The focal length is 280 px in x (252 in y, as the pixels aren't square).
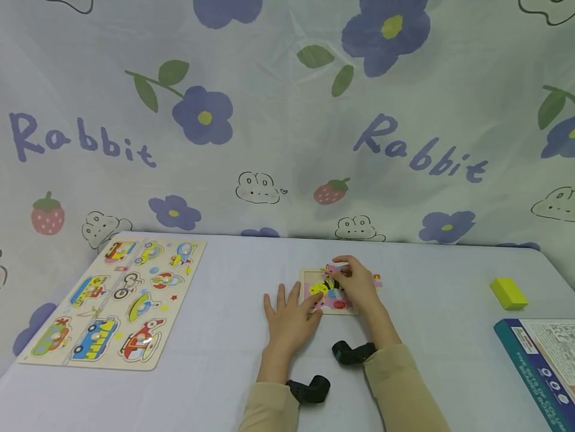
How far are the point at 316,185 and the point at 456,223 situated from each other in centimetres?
31.6

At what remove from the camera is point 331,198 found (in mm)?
579

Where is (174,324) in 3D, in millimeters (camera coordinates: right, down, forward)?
(-198, 211, 494)

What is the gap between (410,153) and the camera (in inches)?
18.90

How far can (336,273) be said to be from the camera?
21.19 inches

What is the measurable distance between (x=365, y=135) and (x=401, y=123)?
5.8 cm

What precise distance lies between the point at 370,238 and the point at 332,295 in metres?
0.198

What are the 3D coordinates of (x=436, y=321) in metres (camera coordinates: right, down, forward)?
(0.269, 0.211, 0.493)

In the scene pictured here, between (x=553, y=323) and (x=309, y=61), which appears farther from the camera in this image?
(x=553, y=323)

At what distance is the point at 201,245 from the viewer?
2.102ft

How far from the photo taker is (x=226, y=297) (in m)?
0.536

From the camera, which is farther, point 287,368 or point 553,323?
point 553,323

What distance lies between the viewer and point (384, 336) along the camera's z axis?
0.408m

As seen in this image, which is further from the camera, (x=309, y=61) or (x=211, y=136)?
(x=211, y=136)

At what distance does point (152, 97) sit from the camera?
0.447m

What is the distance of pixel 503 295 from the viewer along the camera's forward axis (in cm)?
51.0

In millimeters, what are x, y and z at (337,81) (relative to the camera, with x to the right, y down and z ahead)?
(72, -213, 394)

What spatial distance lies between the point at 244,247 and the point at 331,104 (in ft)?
1.276

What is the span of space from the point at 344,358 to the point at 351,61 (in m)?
0.484

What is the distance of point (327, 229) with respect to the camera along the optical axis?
2.163ft

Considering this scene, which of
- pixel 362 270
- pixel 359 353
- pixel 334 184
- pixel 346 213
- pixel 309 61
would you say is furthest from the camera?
pixel 346 213

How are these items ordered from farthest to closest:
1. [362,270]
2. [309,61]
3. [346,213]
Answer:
[346,213] > [362,270] > [309,61]

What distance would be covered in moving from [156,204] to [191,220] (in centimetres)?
8.4
